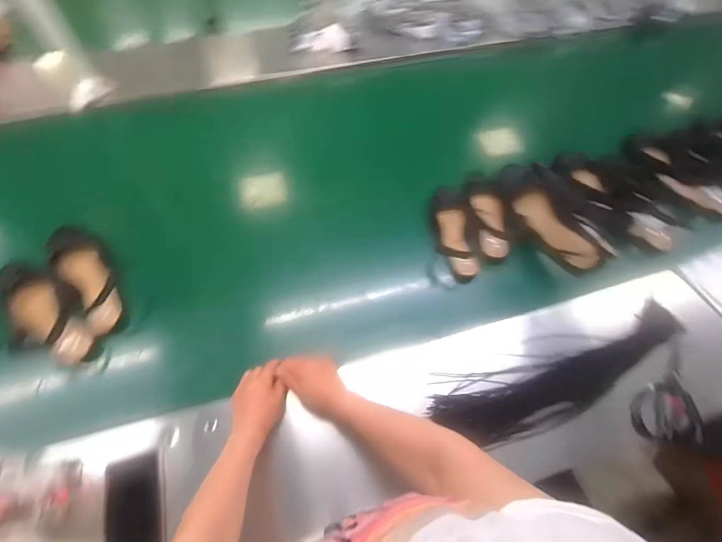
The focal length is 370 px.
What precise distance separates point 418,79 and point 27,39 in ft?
4.32

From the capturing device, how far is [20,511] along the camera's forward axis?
0.44m

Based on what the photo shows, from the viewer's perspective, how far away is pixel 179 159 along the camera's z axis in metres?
1.24

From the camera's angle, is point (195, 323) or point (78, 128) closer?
point (78, 128)

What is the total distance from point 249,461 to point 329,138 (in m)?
1.11

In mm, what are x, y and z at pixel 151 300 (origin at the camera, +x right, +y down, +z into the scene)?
(-724, 103, 1280)

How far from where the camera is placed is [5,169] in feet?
3.58

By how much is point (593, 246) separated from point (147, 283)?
1.30 meters

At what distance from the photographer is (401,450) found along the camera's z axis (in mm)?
456

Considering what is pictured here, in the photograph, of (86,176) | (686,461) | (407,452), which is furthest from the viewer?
(86,176)

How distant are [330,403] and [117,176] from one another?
3.494 ft

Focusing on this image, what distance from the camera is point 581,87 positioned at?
48.69 inches

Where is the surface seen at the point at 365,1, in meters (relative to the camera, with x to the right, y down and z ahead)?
(0.013, -0.848, 1.165)

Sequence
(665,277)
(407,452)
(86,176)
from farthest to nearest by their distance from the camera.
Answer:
1. (86,176)
2. (665,277)
3. (407,452)

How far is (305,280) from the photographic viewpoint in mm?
1424

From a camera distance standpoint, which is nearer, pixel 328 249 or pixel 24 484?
pixel 24 484

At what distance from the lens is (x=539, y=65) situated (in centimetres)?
140.3

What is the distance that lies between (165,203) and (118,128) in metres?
0.26

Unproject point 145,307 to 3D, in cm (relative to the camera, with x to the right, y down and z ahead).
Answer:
(-73.7, 12.4, 126.9)

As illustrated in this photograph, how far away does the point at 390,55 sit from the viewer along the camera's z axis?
1.21 meters

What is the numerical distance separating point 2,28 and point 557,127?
1.90 metres

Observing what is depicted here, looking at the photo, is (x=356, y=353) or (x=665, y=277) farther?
(x=356, y=353)

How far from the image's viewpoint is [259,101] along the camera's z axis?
4.160 feet
